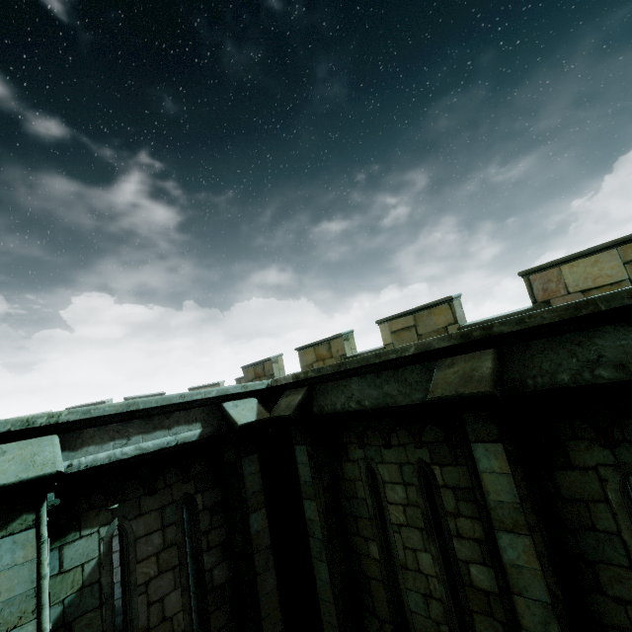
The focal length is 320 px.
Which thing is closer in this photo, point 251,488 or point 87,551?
point 87,551

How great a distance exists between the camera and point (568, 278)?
20.4 ft

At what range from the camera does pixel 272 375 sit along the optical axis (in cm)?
1295

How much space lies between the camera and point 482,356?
3.68m

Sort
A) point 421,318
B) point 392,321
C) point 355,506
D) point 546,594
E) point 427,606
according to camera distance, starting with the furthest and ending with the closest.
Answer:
point 392,321
point 421,318
point 355,506
point 427,606
point 546,594

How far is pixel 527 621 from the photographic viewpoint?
3264 millimetres

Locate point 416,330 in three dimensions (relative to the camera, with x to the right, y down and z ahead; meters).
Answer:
(2.69, 0.38, 8.48)

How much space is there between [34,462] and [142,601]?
8.66 ft

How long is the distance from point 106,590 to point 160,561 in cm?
70

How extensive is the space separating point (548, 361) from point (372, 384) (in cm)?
233

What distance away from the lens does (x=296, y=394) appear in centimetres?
589

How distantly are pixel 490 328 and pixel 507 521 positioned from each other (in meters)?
2.10

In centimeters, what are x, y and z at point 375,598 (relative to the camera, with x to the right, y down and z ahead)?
(97, 458, 511)

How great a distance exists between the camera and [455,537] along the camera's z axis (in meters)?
4.24

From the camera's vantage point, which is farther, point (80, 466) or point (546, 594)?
point (80, 466)

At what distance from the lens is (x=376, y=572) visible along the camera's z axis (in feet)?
16.8

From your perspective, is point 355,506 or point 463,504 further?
point 355,506

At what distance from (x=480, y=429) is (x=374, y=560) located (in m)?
3.23

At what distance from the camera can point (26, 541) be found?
3.62 meters

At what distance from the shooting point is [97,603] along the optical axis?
4.20 meters

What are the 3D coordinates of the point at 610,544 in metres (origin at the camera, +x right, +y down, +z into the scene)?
(2.96, 2.30, 3.17)

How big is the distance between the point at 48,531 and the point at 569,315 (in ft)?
21.9

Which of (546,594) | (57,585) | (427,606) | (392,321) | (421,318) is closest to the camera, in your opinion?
(546,594)
